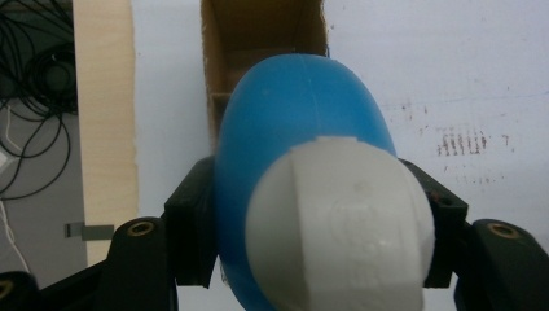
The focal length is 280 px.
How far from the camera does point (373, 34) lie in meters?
0.393

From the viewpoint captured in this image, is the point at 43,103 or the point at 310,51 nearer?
the point at 310,51

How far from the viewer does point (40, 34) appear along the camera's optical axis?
3.562 ft

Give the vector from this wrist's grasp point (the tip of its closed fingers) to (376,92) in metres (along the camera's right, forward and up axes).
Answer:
(0.132, 0.278, 0.096)

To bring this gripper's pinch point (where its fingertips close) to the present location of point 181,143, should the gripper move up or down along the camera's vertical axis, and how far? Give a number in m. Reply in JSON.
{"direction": "up", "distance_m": 0.025}

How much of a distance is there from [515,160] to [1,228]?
5.289 feet

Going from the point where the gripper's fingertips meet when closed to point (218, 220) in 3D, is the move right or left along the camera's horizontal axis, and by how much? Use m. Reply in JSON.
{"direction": "left", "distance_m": 0.025}

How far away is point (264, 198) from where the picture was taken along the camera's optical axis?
0.060m

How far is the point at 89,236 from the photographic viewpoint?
0.396 meters

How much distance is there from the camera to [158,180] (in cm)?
39.0

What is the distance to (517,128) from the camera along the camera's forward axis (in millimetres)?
396

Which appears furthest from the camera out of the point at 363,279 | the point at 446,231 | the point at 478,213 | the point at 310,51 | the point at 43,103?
the point at 43,103

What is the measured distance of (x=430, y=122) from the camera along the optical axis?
39.3 cm

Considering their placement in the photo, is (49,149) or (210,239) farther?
(49,149)

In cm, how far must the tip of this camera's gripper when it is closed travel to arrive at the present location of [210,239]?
4.7

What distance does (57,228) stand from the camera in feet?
3.641

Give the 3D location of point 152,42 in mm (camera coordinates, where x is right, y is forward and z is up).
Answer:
(-172, 393, 160)

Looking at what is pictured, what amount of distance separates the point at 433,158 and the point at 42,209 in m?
1.367

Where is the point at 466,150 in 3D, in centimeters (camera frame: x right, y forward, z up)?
(27.1, 39.4, 0.7)

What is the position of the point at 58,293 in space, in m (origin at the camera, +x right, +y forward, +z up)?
(-0.048, 0.062, -0.030)

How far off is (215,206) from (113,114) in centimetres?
38.7

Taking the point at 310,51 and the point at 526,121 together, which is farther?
the point at 526,121

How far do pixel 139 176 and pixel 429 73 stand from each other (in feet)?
1.417

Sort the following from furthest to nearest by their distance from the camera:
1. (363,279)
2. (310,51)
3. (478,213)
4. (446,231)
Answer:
(478,213) > (310,51) > (446,231) > (363,279)

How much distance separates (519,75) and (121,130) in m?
0.572

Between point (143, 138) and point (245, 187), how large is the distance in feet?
1.203

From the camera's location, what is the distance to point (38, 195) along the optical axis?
3.629 ft
